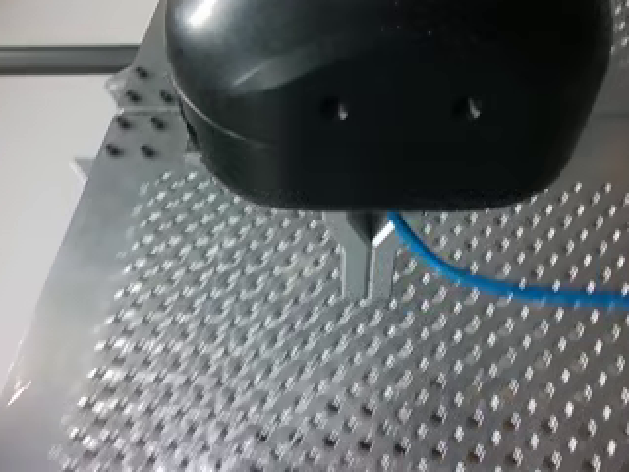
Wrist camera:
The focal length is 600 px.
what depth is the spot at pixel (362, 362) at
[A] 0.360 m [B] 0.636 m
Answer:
[A] 0.360 m
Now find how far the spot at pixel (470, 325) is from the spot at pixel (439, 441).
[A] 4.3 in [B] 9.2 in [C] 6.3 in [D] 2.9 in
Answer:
[D] 2.9 in
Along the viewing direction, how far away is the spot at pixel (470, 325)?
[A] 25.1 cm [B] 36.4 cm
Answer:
[B] 36.4 cm
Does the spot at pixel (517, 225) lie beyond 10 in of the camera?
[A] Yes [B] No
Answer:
[A] Yes
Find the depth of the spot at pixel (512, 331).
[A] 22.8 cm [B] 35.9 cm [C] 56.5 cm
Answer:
[B] 35.9 cm
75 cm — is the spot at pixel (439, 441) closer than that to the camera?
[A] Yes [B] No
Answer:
[A] Yes
